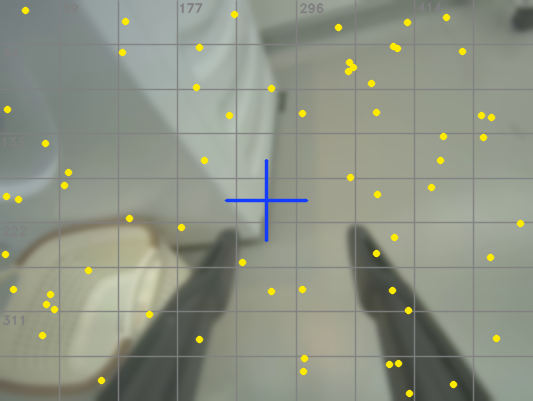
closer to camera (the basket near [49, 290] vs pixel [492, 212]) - pixel [492, 212]
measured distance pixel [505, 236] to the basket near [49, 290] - 71 centimeters
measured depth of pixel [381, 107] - 55 centimeters
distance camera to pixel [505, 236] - 34 centimeters
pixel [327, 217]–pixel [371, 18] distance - 60 centimeters
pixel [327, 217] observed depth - 45 centimeters
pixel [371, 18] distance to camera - 70 centimeters
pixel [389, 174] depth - 46 centimeters
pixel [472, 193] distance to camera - 38 centimeters
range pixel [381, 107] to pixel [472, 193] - 26 centimeters
